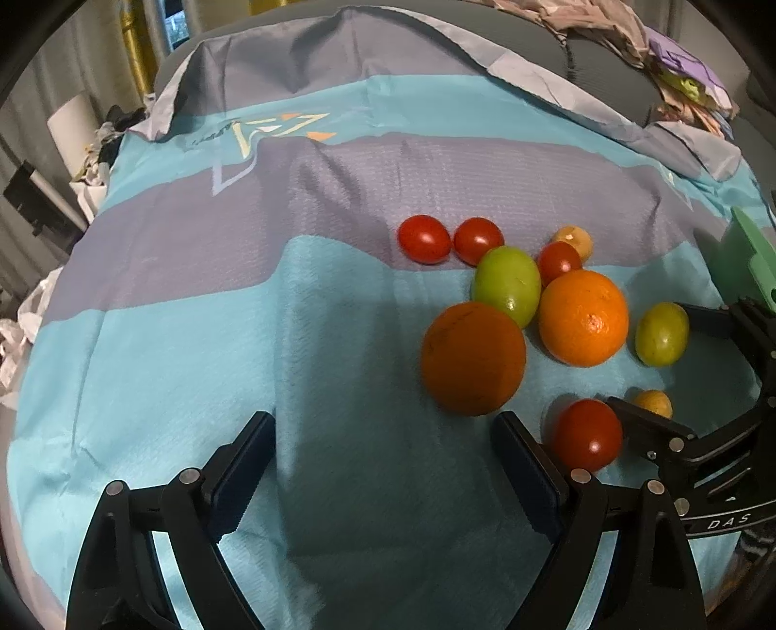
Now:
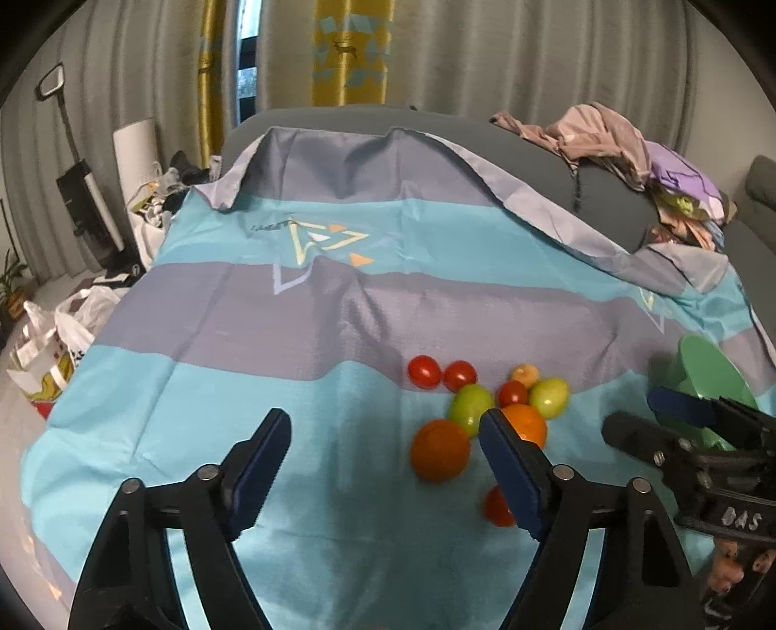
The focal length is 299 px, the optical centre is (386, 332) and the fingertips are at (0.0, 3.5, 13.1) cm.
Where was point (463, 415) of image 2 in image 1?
[497, 293]
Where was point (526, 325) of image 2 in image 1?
[550, 178]
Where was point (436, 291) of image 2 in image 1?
[421, 141]
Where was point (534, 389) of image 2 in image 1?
[588, 259]
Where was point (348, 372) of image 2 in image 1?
[299, 252]
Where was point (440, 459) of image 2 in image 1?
[474, 372]
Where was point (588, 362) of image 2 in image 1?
[638, 227]
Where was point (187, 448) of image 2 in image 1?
[120, 419]
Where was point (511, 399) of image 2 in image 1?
[561, 269]
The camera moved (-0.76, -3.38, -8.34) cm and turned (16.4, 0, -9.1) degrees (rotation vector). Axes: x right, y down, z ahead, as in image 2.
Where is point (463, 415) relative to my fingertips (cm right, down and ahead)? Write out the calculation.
In image 1: (497, 293)
Lens distortion: small
With the camera's turn undone = (497, 293) rotated by (-16.4, 0, 9.1) degrees = (496, 397)
Shift in x = 496 - 463 = 33 px
Pixels from centre = 496 - 386 = 110 px
Depth = (focal length * move right - pixels from centre * move ahead) / shift = (299 * (-0.76) - 110 * (-8.34)) / 33 = (-227.24 - (-917.4)) / 33 = 690.16 / 33 = 20.9 cm
Right of the camera: about 5.6 cm
Down from the camera: about 6.1 cm
Offset = (right, down, depth) - fingertips = (5.6, 6.1, 20.9) - (0.0, 3.5, 13.1) = (5.6, 2.6, 7.8) cm
Would the fingertips close on that exact spot? no
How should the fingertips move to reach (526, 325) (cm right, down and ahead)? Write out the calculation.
In image 1: (550, 178)
Lens distortion: too large to triangulate
Depth by eye: about 28.8 cm
Right of the camera: about 14.6 cm
Down from the camera: about -0.7 cm
Offset = (right, down, depth) - fingertips = (14.6, -0.7, 28.8) - (0.0, 3.5, 13.1) = (14.6, -4.2, 15.7) cm
Would the fingertips close on that exact spot? no
